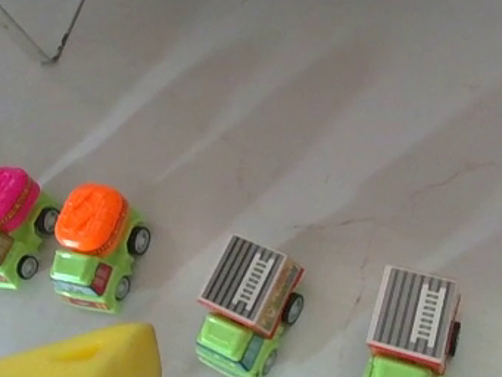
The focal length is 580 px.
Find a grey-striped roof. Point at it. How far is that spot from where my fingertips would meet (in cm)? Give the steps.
Where the fingertips would meet: pixel (336, 352), depth ~ 9.4 cm
Grey-striped roof: pixel (411, 321), depth ~ 19.4 cm
Forward = object depth - fingertip depth = 19.4 - 9.4 = 10.0 cm
Right of the fingertips ~ 2.7 cm
Down from the fingertips ~ 2.6 cm
Straight-line distance = sqrt(forward**2 + right**2 + down**2) = sqrt(10.0**2 + 2.7**2 + 2.6**2) = 10.7 cm
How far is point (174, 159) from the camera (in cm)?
29.1
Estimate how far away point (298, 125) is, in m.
0.286
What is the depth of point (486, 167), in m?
0.255
